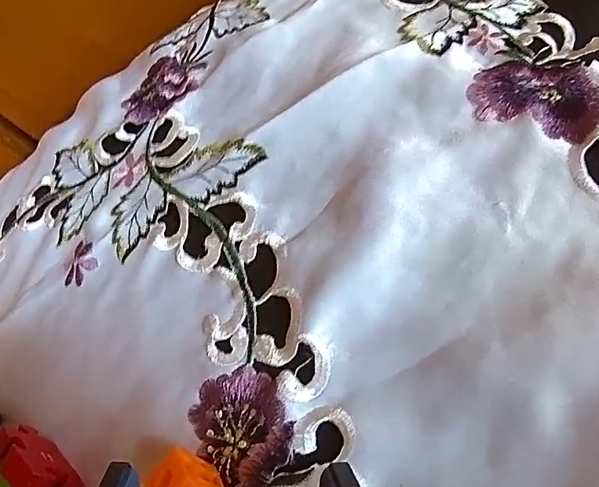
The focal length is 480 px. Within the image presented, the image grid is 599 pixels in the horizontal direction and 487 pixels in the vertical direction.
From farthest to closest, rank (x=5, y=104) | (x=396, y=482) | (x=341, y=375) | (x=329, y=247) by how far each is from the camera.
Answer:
(x=5, y=104)
(x=329, y=247)
(x=341, y=375)
(x=396, y=482)

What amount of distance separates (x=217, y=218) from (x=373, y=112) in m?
0.087

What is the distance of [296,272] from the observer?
18.9 cm

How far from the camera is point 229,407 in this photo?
0.171 metres

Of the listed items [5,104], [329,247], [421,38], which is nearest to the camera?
[329,247]

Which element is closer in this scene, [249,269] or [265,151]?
[249,269]

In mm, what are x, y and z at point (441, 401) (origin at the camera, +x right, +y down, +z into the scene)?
(46, 48, 142)

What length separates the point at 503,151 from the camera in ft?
0.584

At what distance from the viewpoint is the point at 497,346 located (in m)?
0.144

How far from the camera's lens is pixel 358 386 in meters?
0.156

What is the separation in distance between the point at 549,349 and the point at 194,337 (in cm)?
13.8

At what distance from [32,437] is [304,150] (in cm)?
18.6

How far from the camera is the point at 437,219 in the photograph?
175mm

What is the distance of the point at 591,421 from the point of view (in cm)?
11.9

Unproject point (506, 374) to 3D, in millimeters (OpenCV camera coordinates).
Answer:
(66, 37, 138)

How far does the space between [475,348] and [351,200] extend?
0.078 metres

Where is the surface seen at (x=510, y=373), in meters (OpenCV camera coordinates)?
(0.067, 0.037, 0.137)

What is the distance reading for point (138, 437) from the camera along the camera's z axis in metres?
0.182

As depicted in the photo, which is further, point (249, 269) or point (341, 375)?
point (249, 269)

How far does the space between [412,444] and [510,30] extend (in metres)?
0.197

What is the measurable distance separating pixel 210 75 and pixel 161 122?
42 millimetres

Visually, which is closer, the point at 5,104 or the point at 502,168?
the point at 502,168

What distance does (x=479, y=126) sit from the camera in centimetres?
18.8
